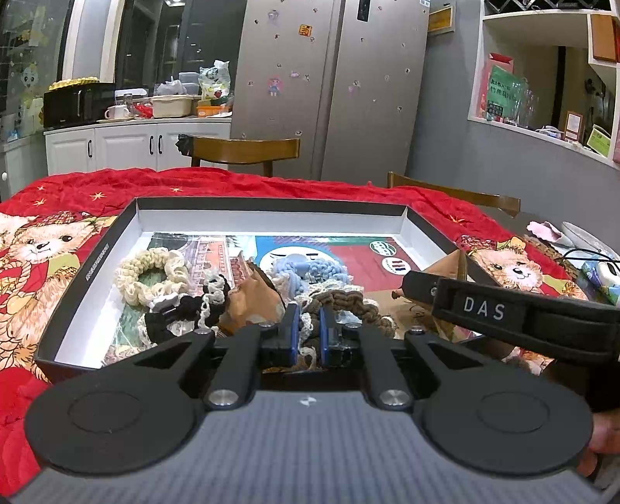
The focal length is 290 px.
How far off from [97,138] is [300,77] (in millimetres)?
1290

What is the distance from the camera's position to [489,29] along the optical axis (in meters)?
0.851

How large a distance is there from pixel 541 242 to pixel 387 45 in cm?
118.1

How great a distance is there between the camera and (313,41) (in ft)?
3.591

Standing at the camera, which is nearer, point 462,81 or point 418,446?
point 418,446

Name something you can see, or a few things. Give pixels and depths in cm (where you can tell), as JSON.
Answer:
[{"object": "black-and-white scrunchie", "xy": [186, 310], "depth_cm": 16.3}, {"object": "white lace scrunchie", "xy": [307, 326]}, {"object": "cream scrunchie", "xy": [153, 273], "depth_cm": 21.4}, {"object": "fridge", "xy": [333, 85], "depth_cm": 121.5}, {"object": "shallow black box", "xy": [89, 268], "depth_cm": 16.6}]

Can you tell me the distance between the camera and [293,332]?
0.105 metres

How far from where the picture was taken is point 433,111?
4.289ft

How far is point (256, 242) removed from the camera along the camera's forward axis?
28.5 centimetres

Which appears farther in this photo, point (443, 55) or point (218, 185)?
point (443, 55)

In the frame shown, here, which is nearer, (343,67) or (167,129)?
(343,67)

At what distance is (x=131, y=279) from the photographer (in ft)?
0.598

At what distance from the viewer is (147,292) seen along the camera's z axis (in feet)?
0.568

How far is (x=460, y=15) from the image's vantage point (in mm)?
970

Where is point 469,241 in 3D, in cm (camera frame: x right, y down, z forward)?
(22.8, -0.3, 36.9)

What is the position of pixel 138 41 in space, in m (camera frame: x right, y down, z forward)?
(-1.293, -1.529, 1.500)

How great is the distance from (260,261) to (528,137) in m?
1.066

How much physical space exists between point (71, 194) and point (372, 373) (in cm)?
51.2
